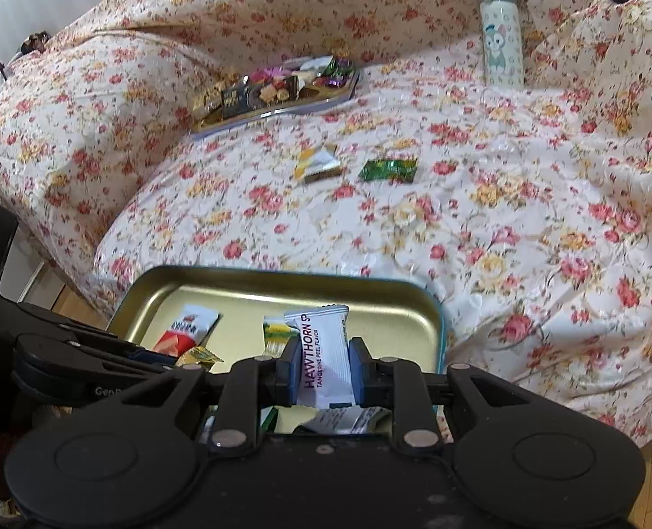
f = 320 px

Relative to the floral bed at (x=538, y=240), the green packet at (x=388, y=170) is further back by 88 mm.
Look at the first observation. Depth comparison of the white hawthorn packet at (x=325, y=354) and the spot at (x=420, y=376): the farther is the white hawthorn packet at (x=325, y=354).
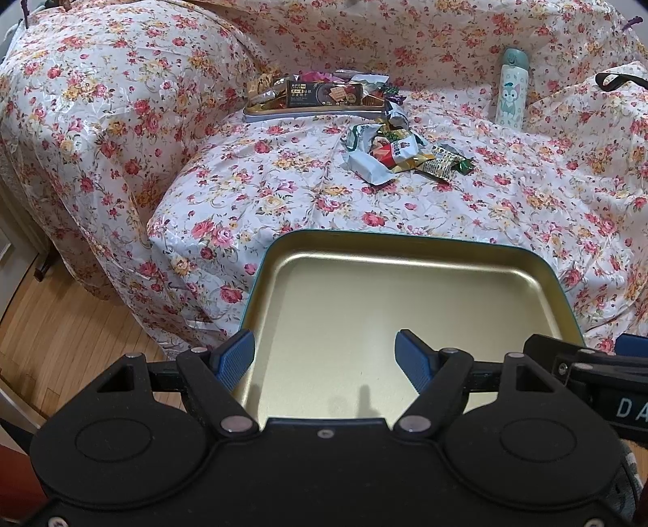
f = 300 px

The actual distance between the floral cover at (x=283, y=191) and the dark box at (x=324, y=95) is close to 248 mm.
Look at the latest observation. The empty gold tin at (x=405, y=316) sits 276 mm from the camera.
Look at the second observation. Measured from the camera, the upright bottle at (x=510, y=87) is 474 mm away.
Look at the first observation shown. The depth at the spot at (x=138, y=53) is 486 mm.
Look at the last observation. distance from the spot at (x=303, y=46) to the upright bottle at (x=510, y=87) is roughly 474 mm
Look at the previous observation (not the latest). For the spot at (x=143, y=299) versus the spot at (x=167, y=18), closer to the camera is the spot at (x=143, y=299).
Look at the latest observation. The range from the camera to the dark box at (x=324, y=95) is 492 mm.
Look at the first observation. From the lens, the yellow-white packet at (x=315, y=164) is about 363 mm away.
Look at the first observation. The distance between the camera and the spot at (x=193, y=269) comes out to 314 mm.
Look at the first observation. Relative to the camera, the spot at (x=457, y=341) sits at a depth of 220 mm.
